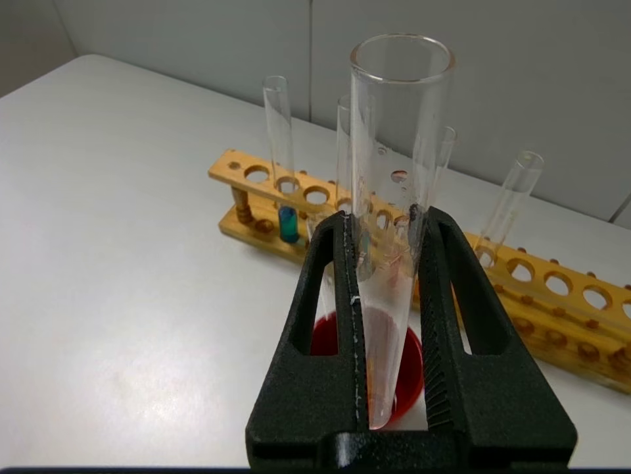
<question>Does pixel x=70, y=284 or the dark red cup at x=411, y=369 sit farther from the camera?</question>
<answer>Pixel x=70, y=284.</answer>
